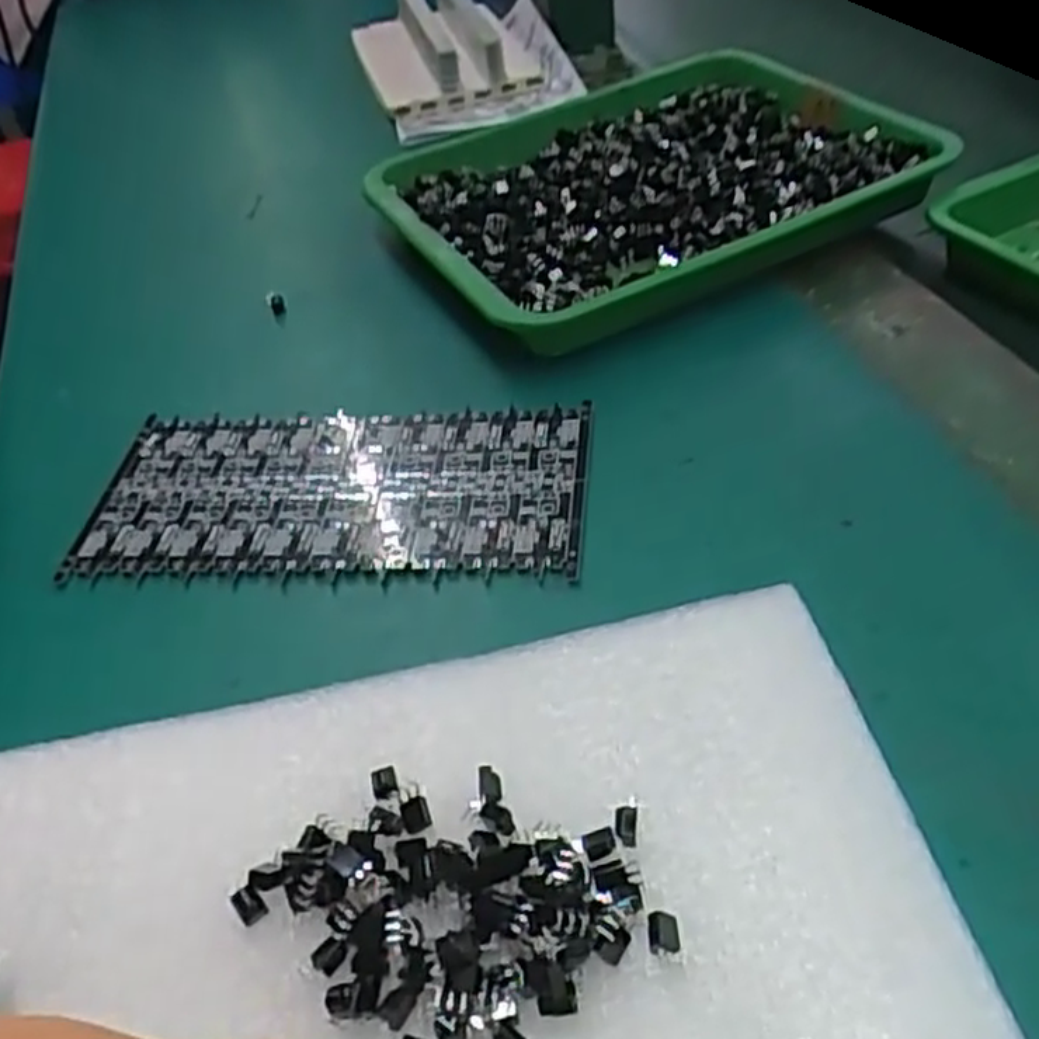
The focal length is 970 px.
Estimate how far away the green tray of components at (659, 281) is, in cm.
43.2
